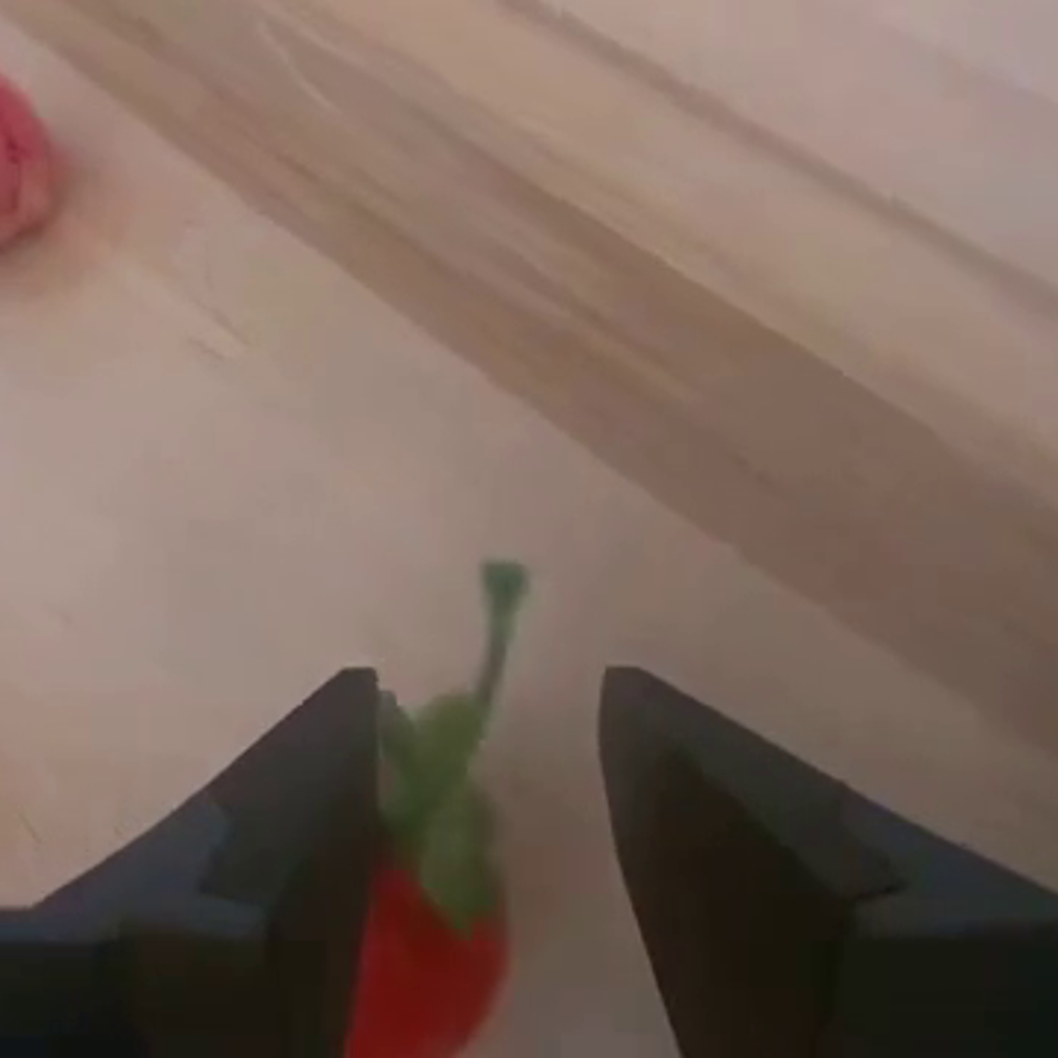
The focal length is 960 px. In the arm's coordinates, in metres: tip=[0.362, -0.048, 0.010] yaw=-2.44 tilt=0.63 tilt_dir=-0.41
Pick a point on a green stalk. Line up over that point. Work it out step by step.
Green stalk: pixel (445, 789)
Spot straight below the gripper: (539, 696)
Error right in the image ≈ -0.012 m
Error up in the image ≈ -0.013 m
Image right, in the arm's axes = (cos(yaw), sin(yaw)) = (cos(-2.44), sin(-2.44)) = (-0.764, -0.645)
Image up, in the arm's axes = (-sin(yaw), cos(yaw)) = (0.645, -0.764)
Move = error right × image right + error up × image up = -0.012 × (-0.764, -0.645) + (-0.013) × (0.645, -0.764) = (0.001, 0.018) m
Goal = tip + move = (0.362, -0.048) + (0.001, 0.018) = (0.363, -0.030) m
Length of the move = √(0.001² + 0.018²) = 0.018 m
Lined up before the move (within 0.02 m)? 0.018 < 0.02, so yes
